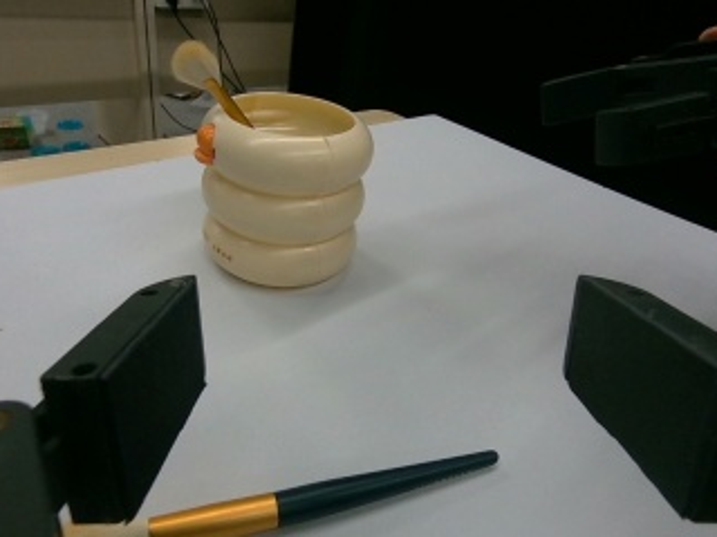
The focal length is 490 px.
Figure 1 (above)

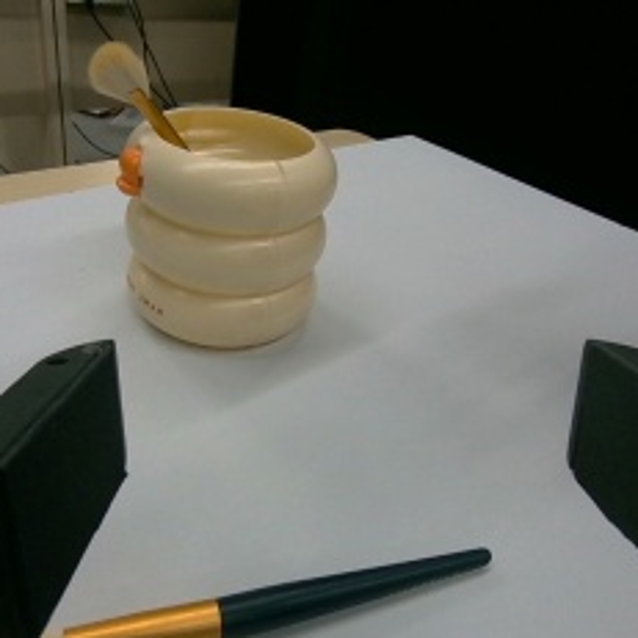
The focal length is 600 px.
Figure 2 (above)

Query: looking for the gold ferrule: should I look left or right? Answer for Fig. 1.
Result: left
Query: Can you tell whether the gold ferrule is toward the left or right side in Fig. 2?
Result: left
